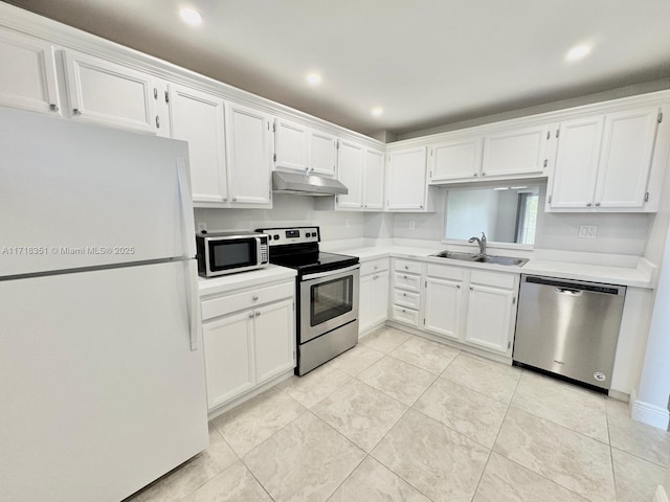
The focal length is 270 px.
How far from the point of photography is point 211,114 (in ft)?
6.42

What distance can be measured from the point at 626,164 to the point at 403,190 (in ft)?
6.44

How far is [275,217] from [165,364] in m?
1.72

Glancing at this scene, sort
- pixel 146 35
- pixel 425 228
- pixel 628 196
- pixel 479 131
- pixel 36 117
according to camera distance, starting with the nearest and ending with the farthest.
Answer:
1. pixel 36 117
2. pixel 146 35
3. pixel 628 196
4. pixel 479 131
5. pixel 425 228

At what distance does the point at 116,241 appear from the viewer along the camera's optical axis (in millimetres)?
1150

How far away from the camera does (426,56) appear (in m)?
1.96

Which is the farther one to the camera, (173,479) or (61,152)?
(173,479)

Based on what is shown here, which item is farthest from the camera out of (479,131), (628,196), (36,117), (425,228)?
(425,228)

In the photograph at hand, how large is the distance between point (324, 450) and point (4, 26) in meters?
2.69

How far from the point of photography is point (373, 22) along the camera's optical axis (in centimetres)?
162

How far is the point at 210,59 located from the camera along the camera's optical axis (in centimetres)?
203

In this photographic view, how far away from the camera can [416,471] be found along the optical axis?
1497 millimetres

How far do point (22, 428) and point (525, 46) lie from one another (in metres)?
3.28

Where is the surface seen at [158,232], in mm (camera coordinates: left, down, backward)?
(827, -86, -1264)

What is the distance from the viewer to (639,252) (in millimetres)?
2330

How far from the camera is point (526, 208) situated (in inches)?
113

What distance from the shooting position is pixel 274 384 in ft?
7.27

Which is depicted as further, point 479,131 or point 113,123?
point 479,131

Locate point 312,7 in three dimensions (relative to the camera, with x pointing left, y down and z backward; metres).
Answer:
(0.13, -1.36, -1.51)

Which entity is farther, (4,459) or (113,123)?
(113,123)

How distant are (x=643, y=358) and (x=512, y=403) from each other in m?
0.95

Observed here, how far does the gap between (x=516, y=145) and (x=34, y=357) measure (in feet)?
11.9

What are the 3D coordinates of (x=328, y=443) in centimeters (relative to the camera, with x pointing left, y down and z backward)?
(4, 120, -167)
